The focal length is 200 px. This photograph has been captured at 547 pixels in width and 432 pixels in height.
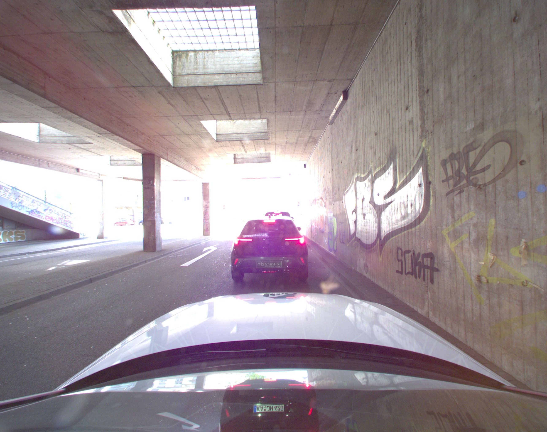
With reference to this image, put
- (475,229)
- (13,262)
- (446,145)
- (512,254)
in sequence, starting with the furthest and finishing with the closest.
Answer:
(13,262)
(446,145)
(475,229)
(512,254)

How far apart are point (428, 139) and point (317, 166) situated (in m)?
7.32

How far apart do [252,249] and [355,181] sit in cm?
309

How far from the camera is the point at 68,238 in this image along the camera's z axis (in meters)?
15.5

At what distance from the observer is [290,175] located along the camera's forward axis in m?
16.6

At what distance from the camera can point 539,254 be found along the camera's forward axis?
5.25 ft

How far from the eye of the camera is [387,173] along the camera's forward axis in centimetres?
373

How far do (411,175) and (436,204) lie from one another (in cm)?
64

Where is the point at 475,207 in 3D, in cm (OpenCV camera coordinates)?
(204, -8, 210)

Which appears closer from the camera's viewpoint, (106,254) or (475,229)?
(475,229)

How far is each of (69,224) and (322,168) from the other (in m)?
18.2

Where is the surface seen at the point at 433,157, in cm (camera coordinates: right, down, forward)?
(201, -73, 264)

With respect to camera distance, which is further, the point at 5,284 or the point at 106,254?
the point at 106,254

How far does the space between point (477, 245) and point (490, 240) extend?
14 centimetres

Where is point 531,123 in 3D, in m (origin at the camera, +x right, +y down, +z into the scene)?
(2.03, -0.72, 1.63)

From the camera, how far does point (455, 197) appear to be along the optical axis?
234 centimetres

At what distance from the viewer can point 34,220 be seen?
1308 centimetres

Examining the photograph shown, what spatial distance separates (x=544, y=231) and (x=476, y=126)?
1.14m

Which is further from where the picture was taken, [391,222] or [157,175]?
[157,175]

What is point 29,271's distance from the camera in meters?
6.04

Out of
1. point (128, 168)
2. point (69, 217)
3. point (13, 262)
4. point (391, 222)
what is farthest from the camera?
point (69, 217)

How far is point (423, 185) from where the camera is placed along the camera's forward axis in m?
2.82

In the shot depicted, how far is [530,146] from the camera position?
1.65 meters
